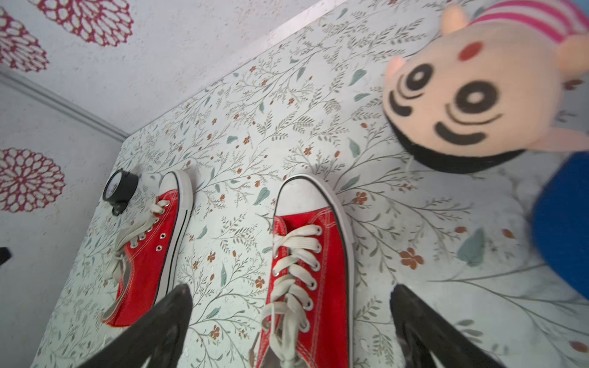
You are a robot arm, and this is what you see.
Along its own axes, the gripper should go toward the doll seen at <471, 105> by 12.4 cm right and 6.7 cm up.
The along-axis distance from the fingertips to the doll seen at <471, 105> works out to 8.9 cm.
